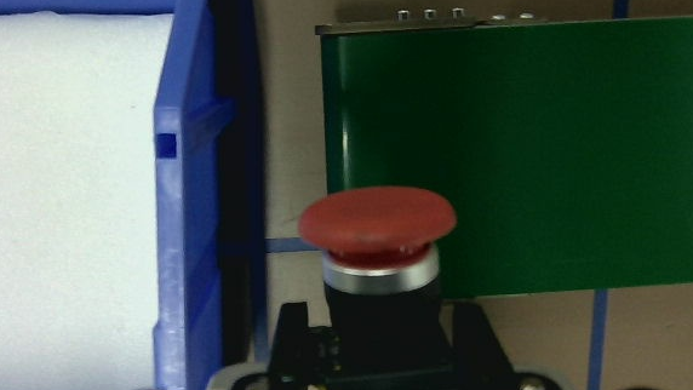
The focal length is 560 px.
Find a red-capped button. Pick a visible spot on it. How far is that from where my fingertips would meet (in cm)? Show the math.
Where the fingertips would meet: at (388, 335), depth: about 16.0 cm
Red-capped button: at (370, 223), depth: about 14.7 cm
Ahead = object depth - fingertip depth = 14.7 - 16.0 = -1.3 cm
Right of the fingertips: about -0.6 cm
Down from the fingertips: about -3.4 cm
Straight-line distance = sqrt(ahead^2 + right^2 + down^2) = sqrt((-1.3)^2 + (-0.6)^2 + (-3.4)^2) = 3.7 cm
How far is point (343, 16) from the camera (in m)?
0.36
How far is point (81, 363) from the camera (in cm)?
36.2
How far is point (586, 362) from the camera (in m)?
0.41
